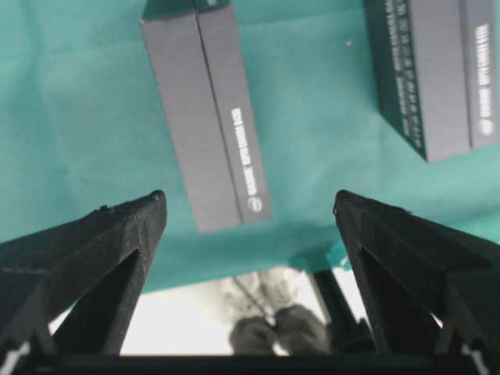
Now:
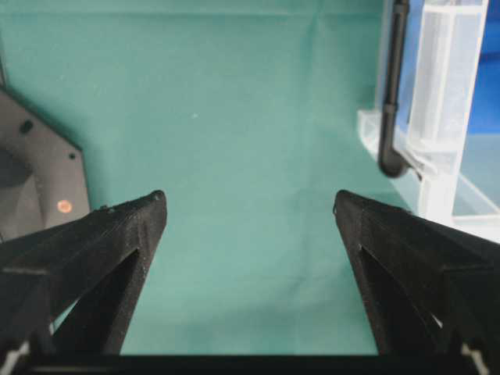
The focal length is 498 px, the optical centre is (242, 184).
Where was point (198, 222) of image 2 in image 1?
out of view
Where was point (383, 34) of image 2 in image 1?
out of view
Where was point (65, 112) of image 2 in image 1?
out of view
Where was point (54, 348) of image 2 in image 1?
on the gripper
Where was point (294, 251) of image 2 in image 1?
[12, 13]
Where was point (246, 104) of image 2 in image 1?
out of view
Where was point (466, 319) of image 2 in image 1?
on the gripper
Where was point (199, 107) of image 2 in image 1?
out of view
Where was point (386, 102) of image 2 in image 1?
out of view
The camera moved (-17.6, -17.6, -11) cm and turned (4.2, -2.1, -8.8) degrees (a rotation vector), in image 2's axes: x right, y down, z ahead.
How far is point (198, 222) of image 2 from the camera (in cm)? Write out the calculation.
In image 1: out of view, so can't triangulate
Depth by eye ≈ 44.4 cm
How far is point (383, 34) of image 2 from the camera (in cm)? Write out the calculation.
In image 1: out of view, so can't triangulate
Depth by eye ≈ 38.6 cm
